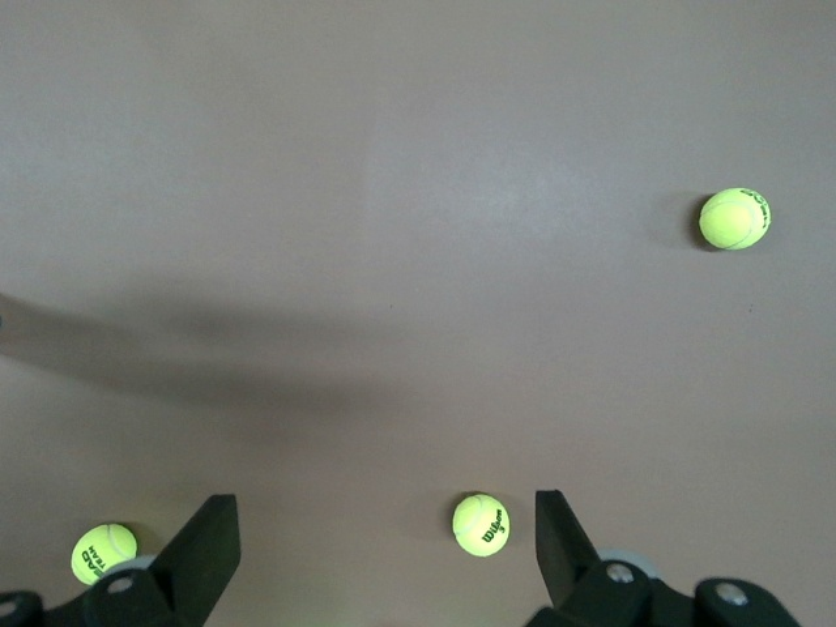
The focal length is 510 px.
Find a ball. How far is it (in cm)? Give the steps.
Pixel: (736, 216)
Opposite edges: (735, 188), (735, 248)
Apparent size = 248 - 188 = 60 px
Physical size ~ 6.4 cm
Distance from the camera = focal length * physical size / apparent size = 510 * 6.4 / 60 = 54.4 cm
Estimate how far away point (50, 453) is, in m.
0.633
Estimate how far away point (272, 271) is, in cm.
59.9
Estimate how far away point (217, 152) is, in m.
0.579
